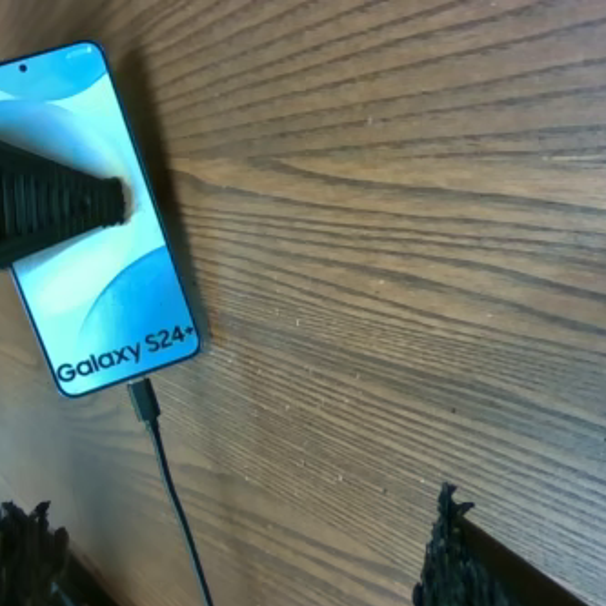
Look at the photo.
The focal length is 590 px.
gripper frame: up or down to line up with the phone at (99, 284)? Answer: Down.
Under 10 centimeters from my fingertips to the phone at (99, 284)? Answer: Nope.
